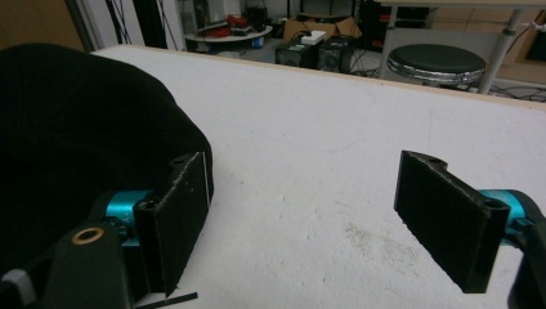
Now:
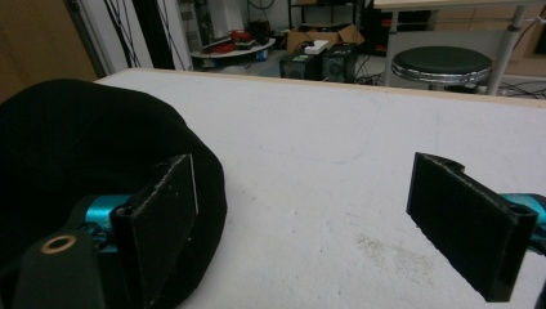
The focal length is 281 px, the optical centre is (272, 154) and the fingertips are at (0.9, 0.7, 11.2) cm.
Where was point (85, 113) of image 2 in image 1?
[66, 80]
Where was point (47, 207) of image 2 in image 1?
[20, 178]
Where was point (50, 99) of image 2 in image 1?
[28, 63]
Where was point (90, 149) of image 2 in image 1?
[70, 120]
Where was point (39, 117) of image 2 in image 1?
[14, 82]
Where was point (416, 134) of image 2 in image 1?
[409, 127]
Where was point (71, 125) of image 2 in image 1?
[50, 93]
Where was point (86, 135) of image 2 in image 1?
[67, 105]
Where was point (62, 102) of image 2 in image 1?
[41, 67]
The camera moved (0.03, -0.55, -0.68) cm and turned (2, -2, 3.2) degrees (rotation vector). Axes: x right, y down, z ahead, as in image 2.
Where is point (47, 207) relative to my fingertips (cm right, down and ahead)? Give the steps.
Same point in image 1: (20, 178)
Lens distortion: small
Corrected for the turn = (20, 178) rotated by (-2, 2, -3.2) degrees = (38, 200)
Disparity in x = 38 − 47 = -9 px, too small to triangulate
Depth by eye ≈ 18.4 cm
Right of the camera ≈ -15.0 cm
Down from the camera ≈ 3.6 cm
Offset = (right, down, depth) − fingertips = (-15.0, 3.6, 18.4) − (0.9, 0.7, 11.2) = (-15.9, 2.9, 7.2) cm
Between the fingers? no
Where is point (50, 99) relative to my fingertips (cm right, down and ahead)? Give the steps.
Same point in image 1: (28, 63)
Lens distortion: small
Corrected for the turn = (28, 63) rotated by (-2, 2, -3.2) degrees = (43, 89)
Disparity in y = 89 − 99 = -10 px
Pixels from centre = 89 − 154 = -65 px
Depth = (focal length × move down − pixels from centre × move ahead) ÷ disparity = (281 × (-0.55) − (-65) × (-0.68)) ÷ (-10) = (-154.55 − 44.2) ÷ (-10) = -198.75 ÷ (-10) = 19.9 cm
Right of the camera ≈ -15.9 cm
Down from the camera ≈ -3.9 cm
Offset = (right, down, depth) − fingertips = (-15.9, -3.9, 19.9) − (0.9, 0.7, 11.2) = (-16.8, -4.6, 8.7) cm
Between the fingers? no
